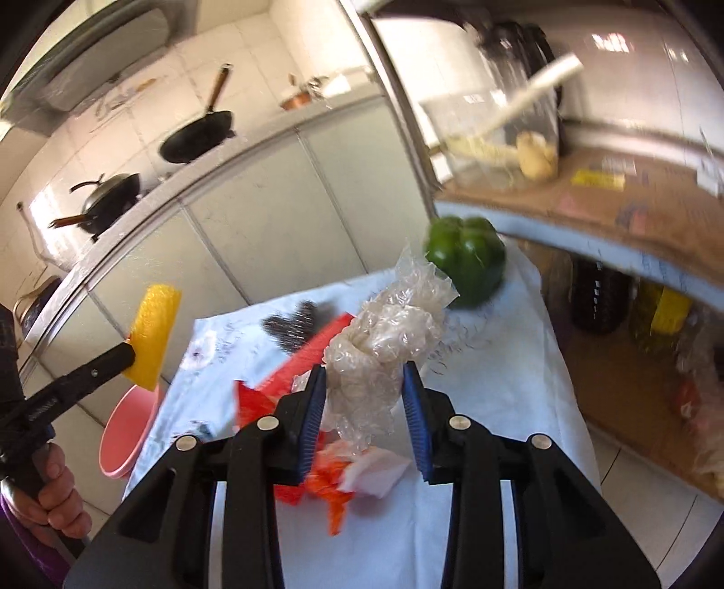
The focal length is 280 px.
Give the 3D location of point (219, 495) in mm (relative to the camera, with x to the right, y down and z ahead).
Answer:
(-102, 140, 143)

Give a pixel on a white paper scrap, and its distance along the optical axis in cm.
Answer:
[375, 471], 15.0 cm

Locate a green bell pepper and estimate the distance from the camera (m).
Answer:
[466,260], 0.221 m

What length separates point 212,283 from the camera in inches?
28.47

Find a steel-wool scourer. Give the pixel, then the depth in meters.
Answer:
(294, 328), 0.310 meters

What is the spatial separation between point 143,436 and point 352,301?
1.208 ft

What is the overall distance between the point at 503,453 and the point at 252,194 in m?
0.80

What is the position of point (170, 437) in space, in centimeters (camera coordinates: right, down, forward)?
(-25.9, 18.7, 27.6)

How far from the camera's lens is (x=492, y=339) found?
8.94 inches

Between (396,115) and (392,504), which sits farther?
(396,115)

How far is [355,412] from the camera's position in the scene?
124 millimetres

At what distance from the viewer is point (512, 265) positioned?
270 mm

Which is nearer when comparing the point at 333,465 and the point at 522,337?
the point at 333,465

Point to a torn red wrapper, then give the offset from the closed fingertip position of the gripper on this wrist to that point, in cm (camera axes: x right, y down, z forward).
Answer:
[258, 403], offset (-8.3, 4.5, 6.8)

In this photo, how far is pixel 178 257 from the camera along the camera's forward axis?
2.113 feet

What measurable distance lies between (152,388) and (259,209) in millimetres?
684

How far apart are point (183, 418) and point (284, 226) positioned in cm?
61.6

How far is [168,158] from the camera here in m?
0.72

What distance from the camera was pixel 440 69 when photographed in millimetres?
579

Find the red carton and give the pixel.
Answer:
[312, 358]

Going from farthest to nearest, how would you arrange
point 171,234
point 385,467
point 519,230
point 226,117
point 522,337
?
point 226,117
point 171,234
point 519,230
point 522,337
point 385,467

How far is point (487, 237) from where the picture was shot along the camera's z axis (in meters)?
0.21

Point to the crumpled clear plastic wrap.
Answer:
[384,353]
